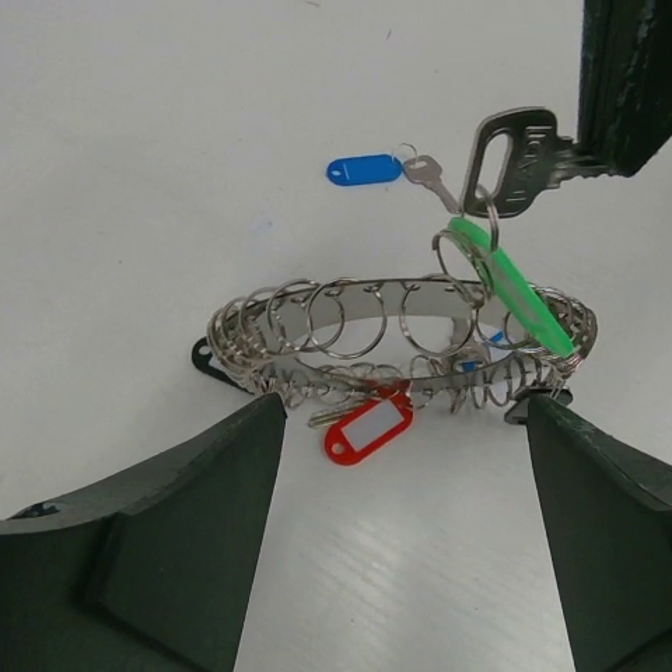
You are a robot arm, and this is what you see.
[request] Would a line sliding down from the top of the photo reach the green tag at (x=513, y=290) before the blue tag at (x=375, y=168)?
[reply] No
[request] If the green tag at (x=513, y=290) tows the blue tag at (x=375, y=168) behind it, which way is the pair heading in the image, left or right?
[reply] Right
[request] For a person standing where the camera is and facing the same way, which hand, right or left, is nearer to the green tag at (x=513, y=290)?
[reply] Right
[request] Is it true that the red-tagged key at (x=375, y=423) is closer to the camera than the green tag at (x=513, y=290)?
[reply] No
